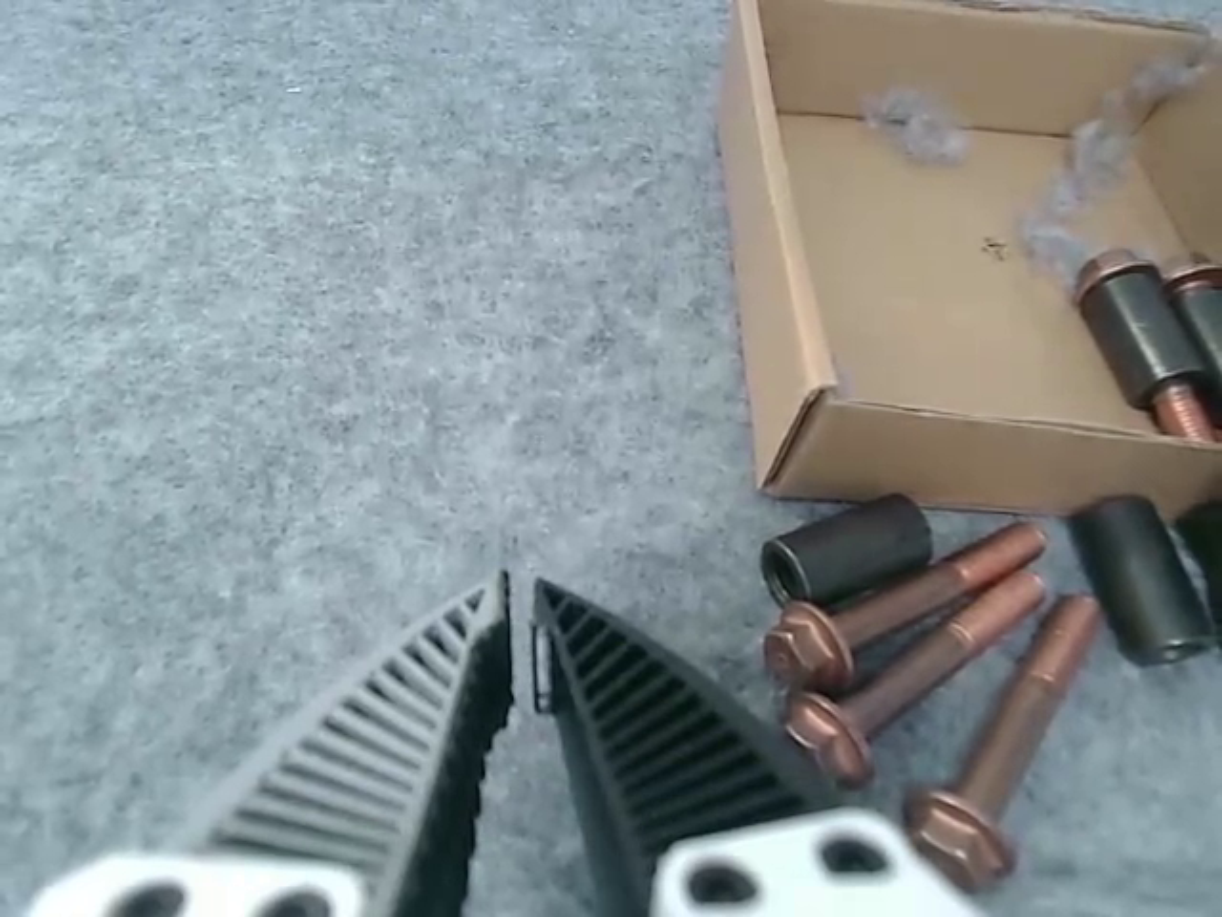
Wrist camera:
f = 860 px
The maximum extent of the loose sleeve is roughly 0.033 metres.
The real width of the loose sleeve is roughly 0.016 metres.
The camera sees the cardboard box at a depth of 0.183 metres.
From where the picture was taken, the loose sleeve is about 0.166 metres away.
